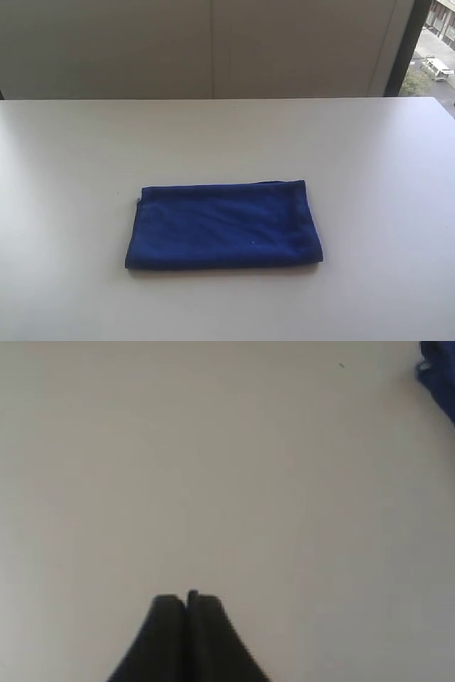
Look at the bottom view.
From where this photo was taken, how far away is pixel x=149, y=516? 0.295 m
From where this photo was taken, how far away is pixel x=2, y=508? 0.303 m
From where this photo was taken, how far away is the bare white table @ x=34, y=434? 0.348 m
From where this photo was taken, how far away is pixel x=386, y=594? 0.260 m
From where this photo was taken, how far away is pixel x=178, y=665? 0.090 m
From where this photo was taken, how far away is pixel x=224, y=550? 0.279 m
